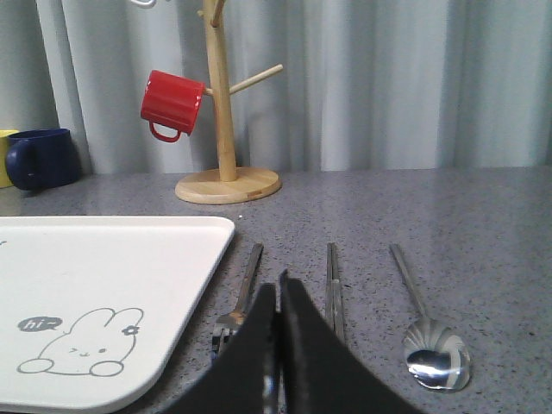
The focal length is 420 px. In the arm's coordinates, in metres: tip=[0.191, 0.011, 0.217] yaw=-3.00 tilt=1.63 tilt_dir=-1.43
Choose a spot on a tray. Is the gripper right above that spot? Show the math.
Tray: at (100, 292)
Where the gripper would land: below the image
Offset right in the image ≈ -0.153 m
Offset up in the image ≈ 0.205 m
Image right, in the arm's axes = (cos(yaw), sin(yaw)) = (cos(-3.00), sin(-3.00)) = (-0.990, -0.141)
Image up, in the arm's axes = (-sin(yaw), cos(yaw)) = (0.141, -0.990)
Move = offset right * image right + offset up * image up = -0.153 * (-0.990, -0.141) + 0.205 * (0.141, -0.990) = (0.180, -0.181) m
Goal = tip + move = (0.191, 0.011) + (0.180, -0.181) = (0.371, -0.170) m
Distance to move = sqrt(0.180^2 + (-0.181)^2) = 0.255 m
Lined up (within 0.02 m)? 0.255 >= 0.02, so no
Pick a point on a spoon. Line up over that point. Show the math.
Spoon: at (437, 358)
Where the gripper would land: below the image
Offset right in the image ≈ 0.084 m
Offset up in the image ≈ 0.107 m
Image right, in the arm's axes = (cos(yaw), sin(yaw)) = (cos(-3.00), sin(-3.00)) = (-0.990, -0.141)
Image up, in the arm's axes = (-sin(yaw), cos(yaw)) = (0.141, -0.990)
Move = offset right * image right + offset up * image up = 0.084 * (-0.990, -0.141) + 0.107 * (0.141, -0.990) = (-0.068, -0.118) m
Goal = tip + move = (0.191, 0.011) + (-0.068, -0.118) = (0.123, -0.107) m
Distance to move = sqrt((-0.068)^2 + (-0.118)^2) = 0.136 m
Lined up to begin with (within 0.02 m)? 0.136 >= 0.02, so no
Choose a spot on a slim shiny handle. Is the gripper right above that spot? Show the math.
Slim shiny handle: at (395, 249)
Where the gripper would land: below the image
Offset right in the image ≈ 0.100 m
Offset up in the image ≈ 0.263 m
Image right, in the arm's axes = (cos(yaw), sin(yaw)) = (cos(-3.00), sin(-3.00)) = (-0.990, -0.141)
Image up, in the arm's axes = (-sin(yaw), cos(yaw)) = (0.141, -0.990)
Move = offset right * image right + offset up * image up = 0.100 * (-0.990, -0.141) + 0.263 * (0.141, -0.990) = (-0.062, -0.274) m
Goal = tip + move = (0.191, 0.011) + (-0.062, -0.274) = (0.129, -0.263) m
Distance to move = sqrt((-0.062)^2 + (-0.274)^2) = 0.281 m
Lined up (within 0.02 m)? 0.281 >= 0.02, so no
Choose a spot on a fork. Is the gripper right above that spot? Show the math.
Fork: at (227, 323)
Where the gripper would land: below the image
Offset right in the image ≈ -0.039 m
Offset up in the image ≈ 0.128 m
Image right, in the arm's axes = (cos(yaw), sin(yaw)) = (cos(-3.00), sin(-3.00)) = (-0.990, -0.141)
Image up, in the arm's axes = (-sin(yaw), cos(yaw)) = (0.141, -0.990)
Move = offset right * image right + offset up * image up = -0.039 * (-0.990, -0.141) + 0.128 * (0.141, -0.990) = (0.057, -0.121) m
Goal = tip + move = (0.191, 0.011) + (0.057, -0.121) = (0.248, -0.110) m
Distance to move = sqrt(0.057^2 + (-0.121)^2) = 0.134 m
Lined up (within 0.02 m)? 0.134 >= 0.02, so no
